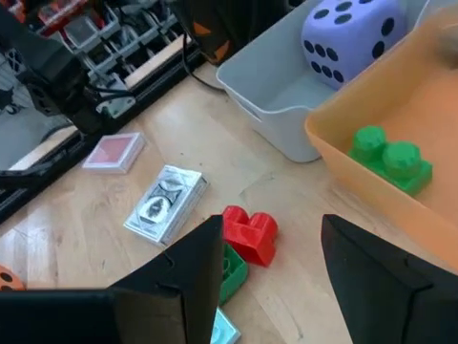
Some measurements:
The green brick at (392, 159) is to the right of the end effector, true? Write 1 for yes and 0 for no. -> 1
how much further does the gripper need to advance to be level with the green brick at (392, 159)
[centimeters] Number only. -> 12.8
